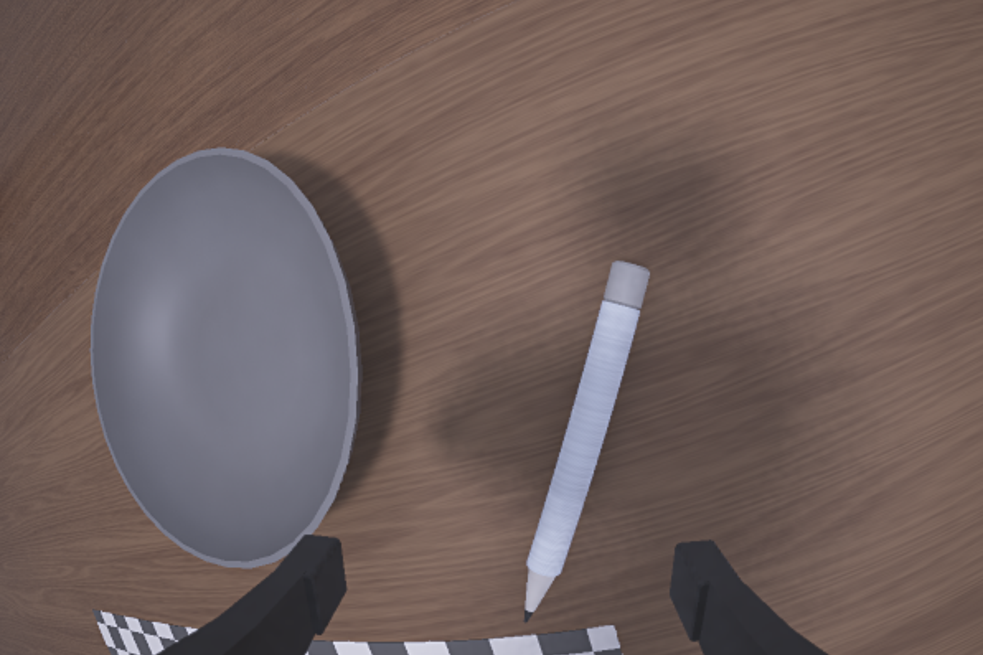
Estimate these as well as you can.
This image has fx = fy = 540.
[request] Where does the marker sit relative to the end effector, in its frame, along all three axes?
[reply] Right: 2.5 cm / up: 1.8 cm / forward: 6.4 cm
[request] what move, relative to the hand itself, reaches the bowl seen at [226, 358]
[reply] Left: 13.8 cm / up: 3.0 cm / forward: 12.1 cm
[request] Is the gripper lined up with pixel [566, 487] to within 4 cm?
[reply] Yes
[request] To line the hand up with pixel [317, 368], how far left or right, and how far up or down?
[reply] Left: 8.3 cm / up: 3.0 cm
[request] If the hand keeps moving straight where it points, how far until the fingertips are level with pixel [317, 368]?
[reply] 10.5 cm
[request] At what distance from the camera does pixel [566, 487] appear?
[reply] 17.7 cm
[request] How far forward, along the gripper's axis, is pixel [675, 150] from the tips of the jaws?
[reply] 7.6 cm
